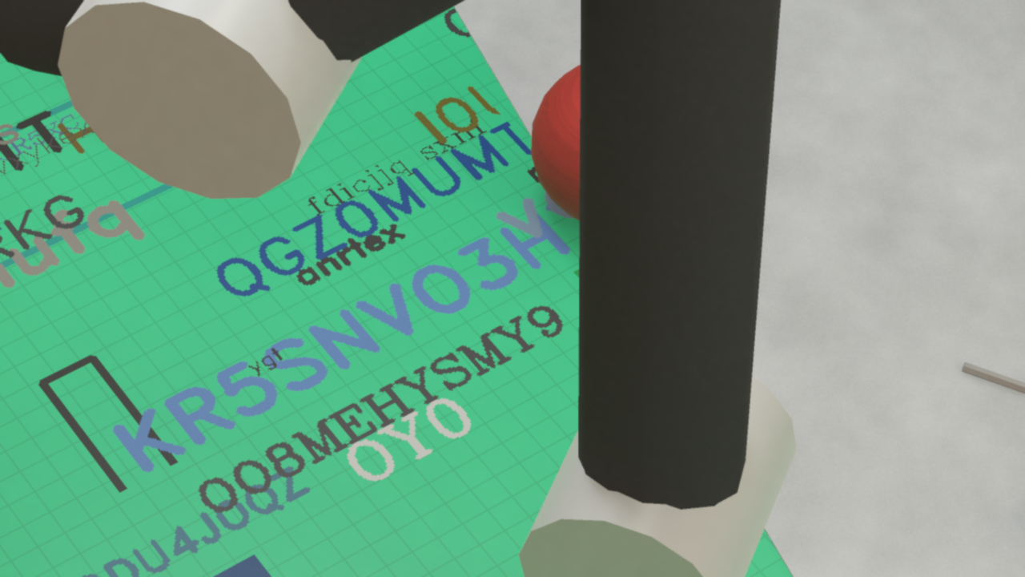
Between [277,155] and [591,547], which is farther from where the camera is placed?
[591,547]

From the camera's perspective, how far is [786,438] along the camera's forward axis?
94.2 cm

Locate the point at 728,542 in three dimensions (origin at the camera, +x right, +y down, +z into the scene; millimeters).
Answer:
(67, 79, 907)

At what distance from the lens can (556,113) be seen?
45.39 inches

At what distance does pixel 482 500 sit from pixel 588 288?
27.1 centimetres

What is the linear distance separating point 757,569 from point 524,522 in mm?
89

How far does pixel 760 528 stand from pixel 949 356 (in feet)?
0.800

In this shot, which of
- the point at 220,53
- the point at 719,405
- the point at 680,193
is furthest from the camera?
the point at 719,405

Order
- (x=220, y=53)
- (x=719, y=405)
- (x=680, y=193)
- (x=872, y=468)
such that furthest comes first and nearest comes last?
(x=872, y=468), (x=719, y=405), (x=680, y=193), (x=220, y=53)

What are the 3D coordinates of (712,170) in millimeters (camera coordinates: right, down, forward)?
(54, -32, 786)

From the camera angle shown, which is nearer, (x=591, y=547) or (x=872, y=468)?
(x=591, y=547)

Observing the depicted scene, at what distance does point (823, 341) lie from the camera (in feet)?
3.782

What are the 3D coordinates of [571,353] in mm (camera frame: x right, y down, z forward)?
(23, 25, 1147)

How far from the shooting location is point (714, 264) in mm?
817

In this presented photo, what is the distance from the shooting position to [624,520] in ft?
2.930

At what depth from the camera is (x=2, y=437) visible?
3.648 feet

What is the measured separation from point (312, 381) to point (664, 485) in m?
0.274

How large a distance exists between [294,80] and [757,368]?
443mm

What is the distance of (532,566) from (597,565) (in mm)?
25

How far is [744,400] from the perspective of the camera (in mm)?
880

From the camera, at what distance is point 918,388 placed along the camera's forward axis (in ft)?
3.737

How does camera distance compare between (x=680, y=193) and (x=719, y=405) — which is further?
(x=719, y=405)

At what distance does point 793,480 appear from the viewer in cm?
110.9
